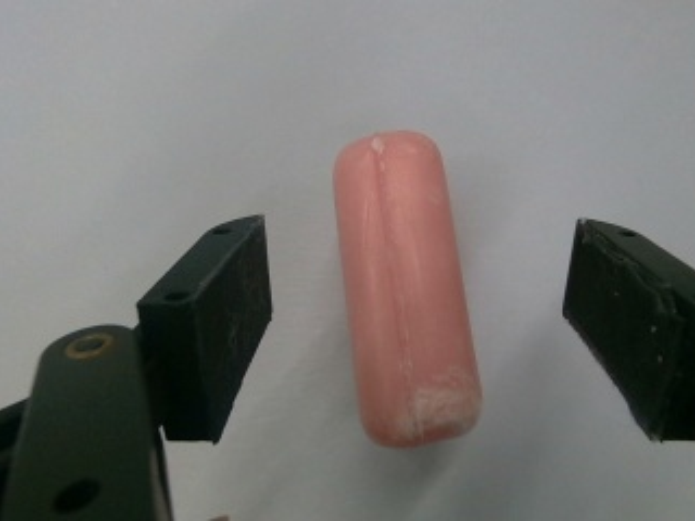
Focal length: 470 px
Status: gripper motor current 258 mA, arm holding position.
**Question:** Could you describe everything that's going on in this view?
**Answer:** A smooth pink, sausage-shaped object with rounded ends lies on a plain pale surface. Black gripper fingers sit on either side of it, open and not touching it. The object has a seam running along it and a whitish scuffed patch near its lower end.

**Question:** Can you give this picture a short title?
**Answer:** Pink Sausage Shape Between Gripper Jaws

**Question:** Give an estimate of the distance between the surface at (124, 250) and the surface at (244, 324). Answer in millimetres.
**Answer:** 102

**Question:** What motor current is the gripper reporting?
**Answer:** The gripper motor current is reported as 258 mA.

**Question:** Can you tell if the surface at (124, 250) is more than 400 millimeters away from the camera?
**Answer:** Nope.

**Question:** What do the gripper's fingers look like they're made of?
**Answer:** They look like hard black plastic, or possibly dark-coated metal.

